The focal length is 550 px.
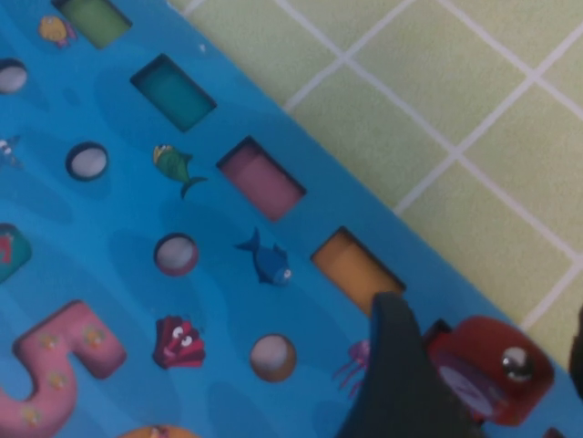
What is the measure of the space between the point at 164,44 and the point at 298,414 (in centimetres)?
11.7

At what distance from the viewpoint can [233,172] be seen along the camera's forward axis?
0.529ft

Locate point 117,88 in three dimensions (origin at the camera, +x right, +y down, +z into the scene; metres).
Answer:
(-0.051, -0.042, 0.169)

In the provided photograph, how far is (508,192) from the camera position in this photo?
0.547ft

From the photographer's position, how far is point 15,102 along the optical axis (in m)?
0.17

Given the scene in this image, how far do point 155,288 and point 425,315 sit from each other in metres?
0.07

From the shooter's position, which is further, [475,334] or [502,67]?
[502,67]

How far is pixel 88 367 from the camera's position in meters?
0.14

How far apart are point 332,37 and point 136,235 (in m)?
0.09

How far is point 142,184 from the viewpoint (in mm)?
159

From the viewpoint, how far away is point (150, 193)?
159 millimetres

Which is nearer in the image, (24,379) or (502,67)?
(24,379)

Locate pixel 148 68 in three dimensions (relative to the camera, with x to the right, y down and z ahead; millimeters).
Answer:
(-42, -48, 171)

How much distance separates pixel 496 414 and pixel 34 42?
0.17 m

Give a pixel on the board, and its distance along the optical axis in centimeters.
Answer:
(119,237), 15.5 centimeters

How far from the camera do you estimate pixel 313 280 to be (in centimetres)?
15.2

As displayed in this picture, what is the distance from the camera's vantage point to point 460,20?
184mm
